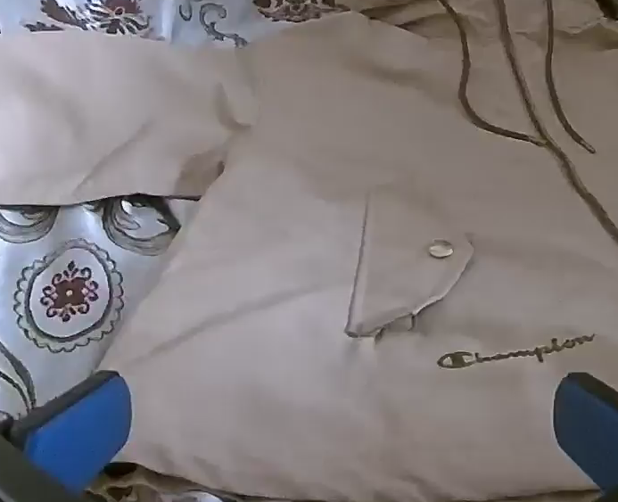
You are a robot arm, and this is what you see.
The distance between the camera and the surface at x=58, y=294 comes out to thirty-six centimetres.
Relative to the camera, the surface at x=282, y=247 sits at a depth of thirty-eight centimetres.
The scene depth at the surface at x=229, y=346 is thirty-one centimetres.
From where the picture was taken, the surface at x=138, y=262 is about thirty-nine centimetres away.
Of the surface at x=385, y=413 and the surface at x=607, y=278, the shallower in depth is the surface at x=385, y=413.
The image puts the surface at x=369, y=6 at a depth of sixty-three centimetres.
Taking depth into account, the surface at x=282, y=247 and the surface at x=607, y=278 are nineteen centimetres apart.
